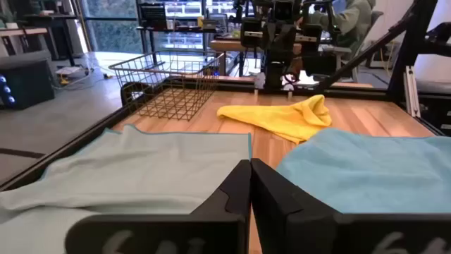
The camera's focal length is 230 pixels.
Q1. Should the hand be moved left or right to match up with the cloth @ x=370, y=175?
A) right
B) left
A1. A

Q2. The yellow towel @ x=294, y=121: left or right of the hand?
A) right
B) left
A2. A

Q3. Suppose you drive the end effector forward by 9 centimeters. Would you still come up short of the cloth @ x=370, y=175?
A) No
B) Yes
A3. B

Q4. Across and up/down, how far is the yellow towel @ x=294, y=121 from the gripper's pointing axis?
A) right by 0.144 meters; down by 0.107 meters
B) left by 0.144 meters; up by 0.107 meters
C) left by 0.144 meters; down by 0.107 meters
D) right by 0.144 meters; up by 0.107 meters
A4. A

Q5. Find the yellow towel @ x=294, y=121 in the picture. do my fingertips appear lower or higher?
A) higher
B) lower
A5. B

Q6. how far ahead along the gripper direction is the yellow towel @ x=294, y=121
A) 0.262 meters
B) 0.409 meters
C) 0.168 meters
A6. B

